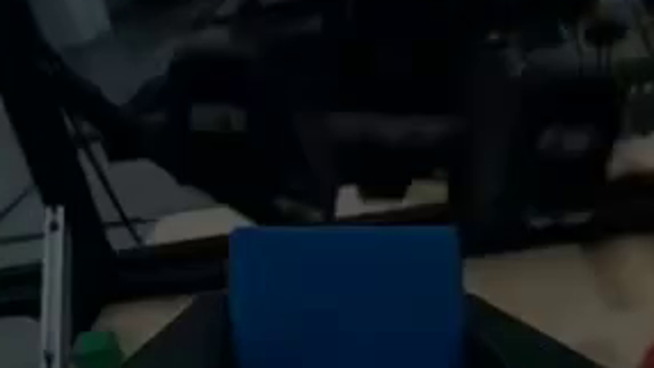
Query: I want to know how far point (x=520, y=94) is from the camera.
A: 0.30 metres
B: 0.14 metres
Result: A
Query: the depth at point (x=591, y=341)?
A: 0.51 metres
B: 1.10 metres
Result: A
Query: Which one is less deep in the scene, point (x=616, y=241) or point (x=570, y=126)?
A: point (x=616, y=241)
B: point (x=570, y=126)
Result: B
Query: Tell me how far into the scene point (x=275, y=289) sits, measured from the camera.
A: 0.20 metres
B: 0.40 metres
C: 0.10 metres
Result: C
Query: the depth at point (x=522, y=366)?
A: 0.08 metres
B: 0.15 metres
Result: A
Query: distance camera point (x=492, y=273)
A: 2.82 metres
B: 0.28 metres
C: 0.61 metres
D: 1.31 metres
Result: C
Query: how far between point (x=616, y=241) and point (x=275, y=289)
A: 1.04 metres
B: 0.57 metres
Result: B
